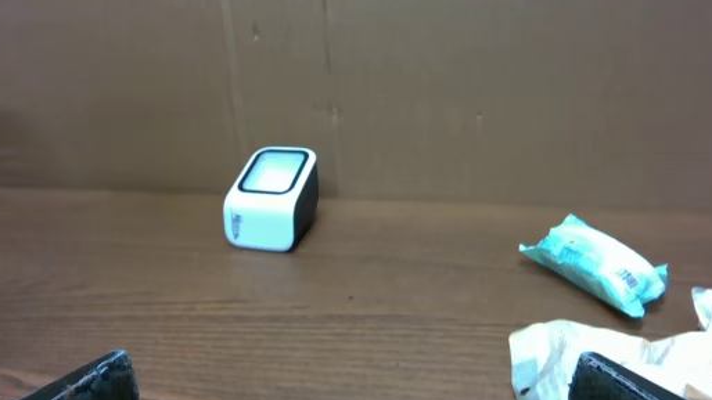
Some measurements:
How far apart sideways are the gripper tips and the small blue crinkly packet at (596, 262), and in what direction? Report lengths in mm. Roughly is fine.

right 216 millimeters

gripper pushed 670 millimeters where it points... still short of the small blue crinkly packet at (596, 262)? Yes or no?

no

